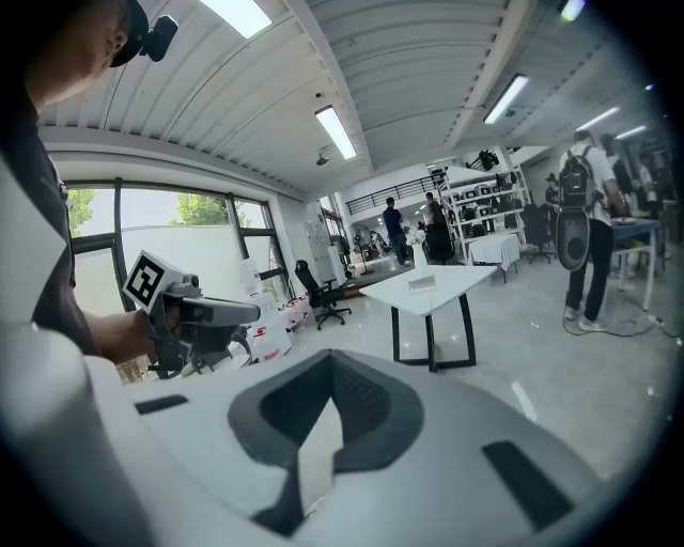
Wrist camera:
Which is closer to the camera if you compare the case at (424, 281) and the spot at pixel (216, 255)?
the case at (424, 281)

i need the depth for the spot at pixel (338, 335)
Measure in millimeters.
~2136mm

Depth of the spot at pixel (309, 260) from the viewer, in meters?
~3.119m

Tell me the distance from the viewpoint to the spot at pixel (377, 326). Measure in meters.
~2.085m

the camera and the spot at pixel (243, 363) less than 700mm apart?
no

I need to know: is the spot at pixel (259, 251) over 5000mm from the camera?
no

